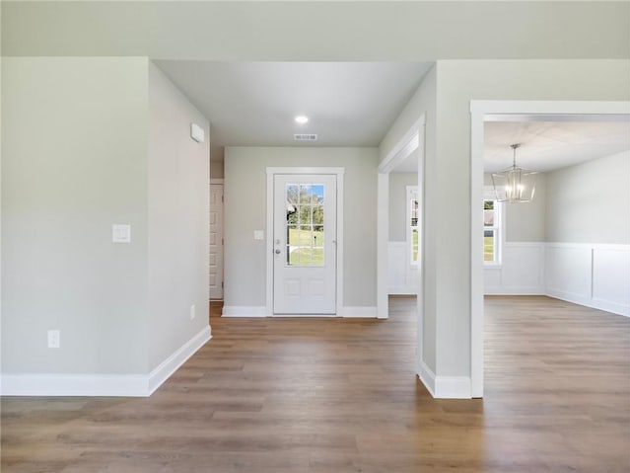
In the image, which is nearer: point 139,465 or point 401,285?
point 139,465

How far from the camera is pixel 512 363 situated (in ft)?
9.99

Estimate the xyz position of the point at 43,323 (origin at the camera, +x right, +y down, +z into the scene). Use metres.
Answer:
(-1.95, 0.62, 2.39)

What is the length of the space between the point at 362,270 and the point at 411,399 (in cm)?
256

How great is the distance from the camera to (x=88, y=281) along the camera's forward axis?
94.5 inches

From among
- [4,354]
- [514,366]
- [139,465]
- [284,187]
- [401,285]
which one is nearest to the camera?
[139,465]

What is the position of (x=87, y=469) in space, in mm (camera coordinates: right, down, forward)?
(-1125, 1150, 1646)

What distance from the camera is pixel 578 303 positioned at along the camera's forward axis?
5.78m

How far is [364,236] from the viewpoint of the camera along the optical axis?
4.83m

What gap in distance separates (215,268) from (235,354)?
3.00 m

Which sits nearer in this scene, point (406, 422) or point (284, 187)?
point (406, 422)

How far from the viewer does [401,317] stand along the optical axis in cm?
480

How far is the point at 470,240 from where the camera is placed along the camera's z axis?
238 cm

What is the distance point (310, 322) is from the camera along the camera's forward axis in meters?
4.50

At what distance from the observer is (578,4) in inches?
80.8

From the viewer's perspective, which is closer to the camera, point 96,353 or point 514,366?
point 96,353

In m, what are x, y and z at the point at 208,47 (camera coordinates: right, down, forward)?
(-0.75, -1.33, 2.35)

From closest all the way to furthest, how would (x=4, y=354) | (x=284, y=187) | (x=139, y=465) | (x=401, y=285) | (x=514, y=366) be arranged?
(x=139, y=465), (x=4, y=354), (x=514, y=366), (x=284, y=187), (x=401, y=285)

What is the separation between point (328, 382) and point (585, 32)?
120 inches

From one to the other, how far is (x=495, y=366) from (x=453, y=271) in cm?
126

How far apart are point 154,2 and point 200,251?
2.16m

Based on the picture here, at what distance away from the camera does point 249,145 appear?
4.72 m

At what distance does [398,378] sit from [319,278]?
228cm
